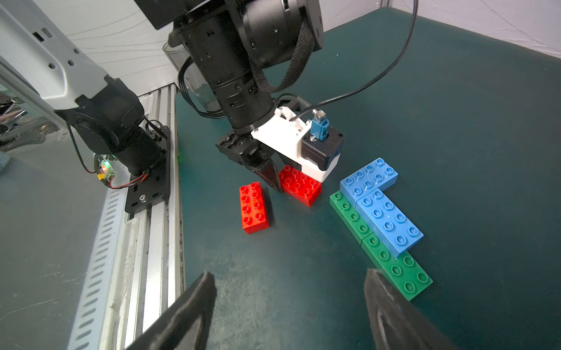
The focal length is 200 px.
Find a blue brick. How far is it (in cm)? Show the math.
Location: (394, 229)
Edges: (374, 232), (400, 211)
Span in the image = sqrt((400 - 374)^2 + (232 - 211)^2) = 33 px
Real span: about 3.5 cm
Distance = focal length * real span / span in the image = 200 * 3.5 / 33 = 21.2 cm
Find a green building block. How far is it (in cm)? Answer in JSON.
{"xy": [408, 276], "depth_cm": 20.5}
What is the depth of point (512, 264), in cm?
21.0
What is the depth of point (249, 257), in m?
0.26
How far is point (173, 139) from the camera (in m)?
0.43
